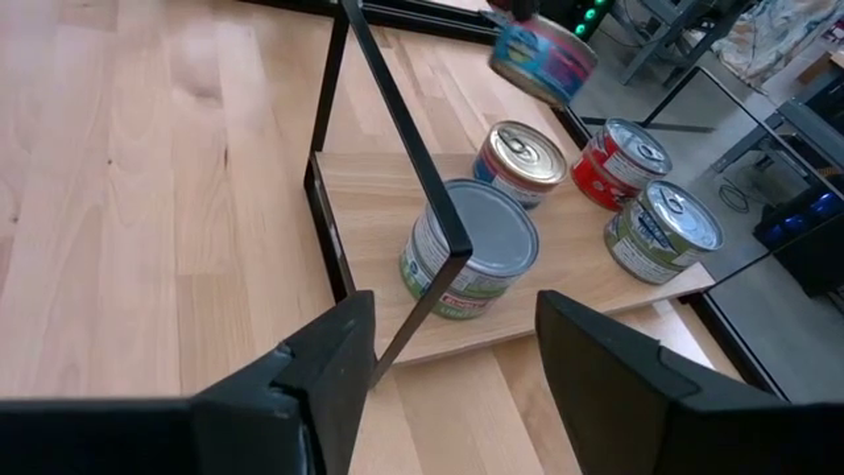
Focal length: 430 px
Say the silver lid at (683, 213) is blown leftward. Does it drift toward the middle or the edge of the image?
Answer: The middle
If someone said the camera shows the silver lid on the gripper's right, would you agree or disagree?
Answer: Agree
